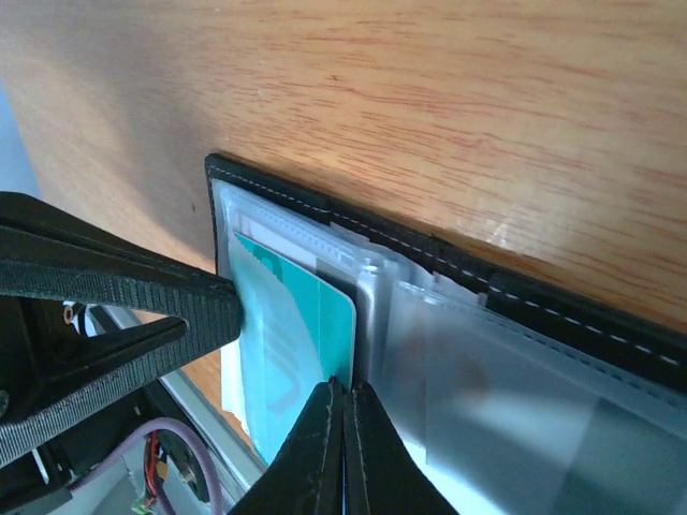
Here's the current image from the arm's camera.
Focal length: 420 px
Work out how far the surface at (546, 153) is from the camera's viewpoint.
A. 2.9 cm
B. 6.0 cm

B. 6.0 cm

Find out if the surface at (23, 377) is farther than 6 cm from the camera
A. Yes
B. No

A. Yes

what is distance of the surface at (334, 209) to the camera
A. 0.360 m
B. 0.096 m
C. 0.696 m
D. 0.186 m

B. 0.096 m

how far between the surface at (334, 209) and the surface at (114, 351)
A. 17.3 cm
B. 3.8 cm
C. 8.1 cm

C. 8.1 cm

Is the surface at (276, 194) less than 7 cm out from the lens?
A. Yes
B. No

B. No

